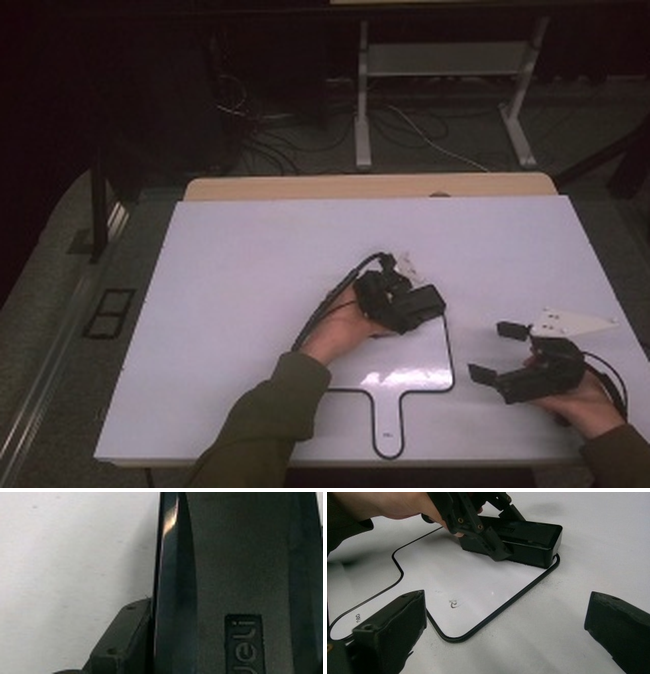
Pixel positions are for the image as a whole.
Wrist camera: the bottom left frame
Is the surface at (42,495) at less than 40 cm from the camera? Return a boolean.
true
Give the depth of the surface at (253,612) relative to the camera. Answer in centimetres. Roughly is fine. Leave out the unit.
8
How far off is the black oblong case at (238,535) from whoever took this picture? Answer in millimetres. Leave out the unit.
87
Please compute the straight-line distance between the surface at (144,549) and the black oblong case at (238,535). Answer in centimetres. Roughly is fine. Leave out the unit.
6
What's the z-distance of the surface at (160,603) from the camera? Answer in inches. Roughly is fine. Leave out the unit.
3
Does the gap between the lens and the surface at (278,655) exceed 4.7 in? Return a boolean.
false
